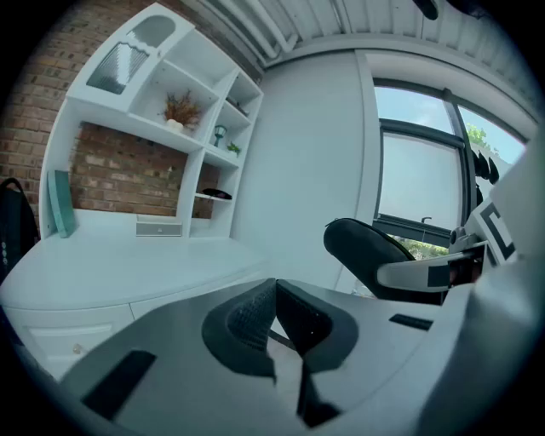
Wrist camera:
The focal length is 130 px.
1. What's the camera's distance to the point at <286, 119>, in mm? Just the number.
871
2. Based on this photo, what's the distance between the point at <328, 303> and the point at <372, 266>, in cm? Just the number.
10.5
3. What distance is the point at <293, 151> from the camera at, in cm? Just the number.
83.2
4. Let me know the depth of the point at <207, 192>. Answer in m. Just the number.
0.759
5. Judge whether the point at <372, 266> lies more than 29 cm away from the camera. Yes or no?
No
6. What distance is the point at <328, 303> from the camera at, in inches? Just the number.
2.5
